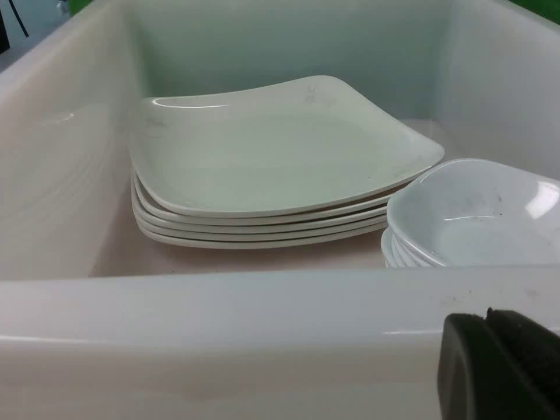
The surface at (174, 171) sits 45 centimeters from the camera.
Comparing the surface at (449, 122) with the surface at (161, 347), the nearer to the camera is the surface at (161, 347).
In the depth comparison of the surface at (427, 338) and the surface at (524, 146), the closer one is the surface at (427, 338).
The distance from the camera to the surface at (160, 99) is 52 centimeters.
Measured from the camera, the surface at (46, 81) is 34 centimeters away.
The real-world distance between the surface at (174, 171) and the surface at (427, 338) is approximately 34 centimeters.
